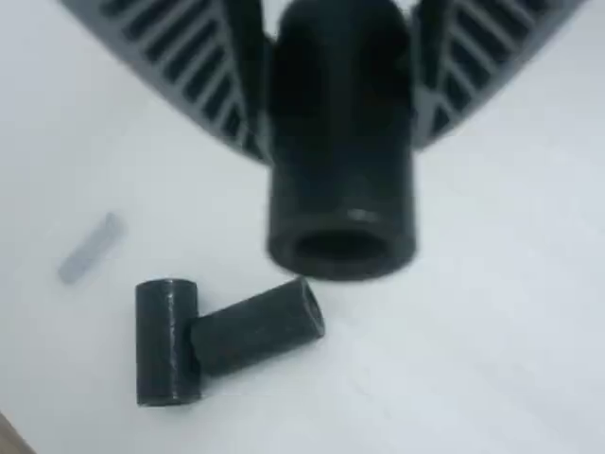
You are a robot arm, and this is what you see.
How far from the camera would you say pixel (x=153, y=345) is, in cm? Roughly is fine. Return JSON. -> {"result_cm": 24}
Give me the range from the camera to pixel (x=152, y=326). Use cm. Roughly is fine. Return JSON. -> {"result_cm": 24}
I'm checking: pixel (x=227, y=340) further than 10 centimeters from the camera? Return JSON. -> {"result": true}
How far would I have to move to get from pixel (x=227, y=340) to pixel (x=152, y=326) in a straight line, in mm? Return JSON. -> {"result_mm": 43}
